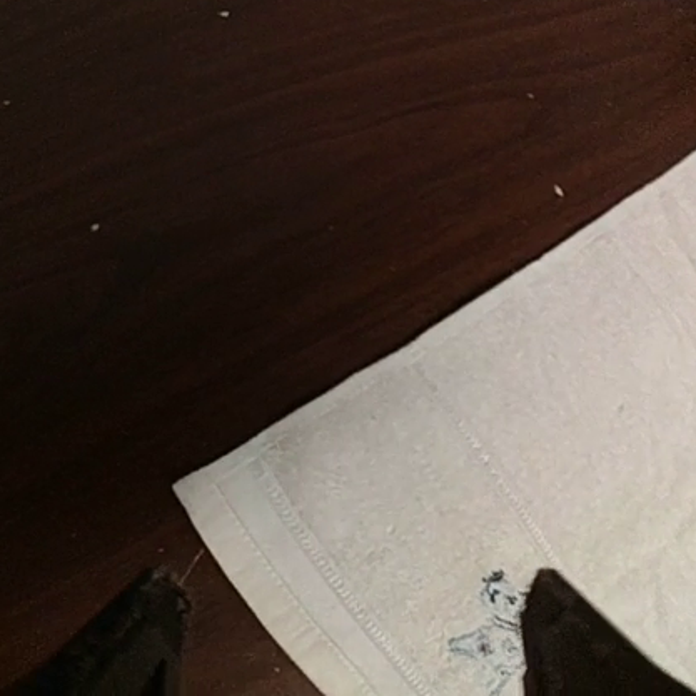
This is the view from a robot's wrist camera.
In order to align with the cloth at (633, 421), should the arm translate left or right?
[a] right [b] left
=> [a] right
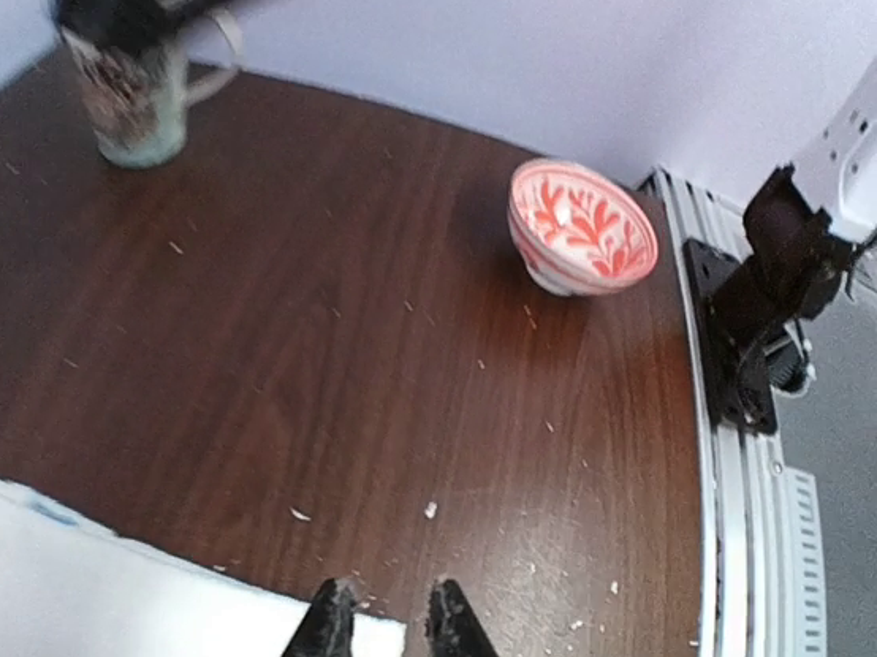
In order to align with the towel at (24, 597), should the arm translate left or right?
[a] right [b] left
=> [b] left
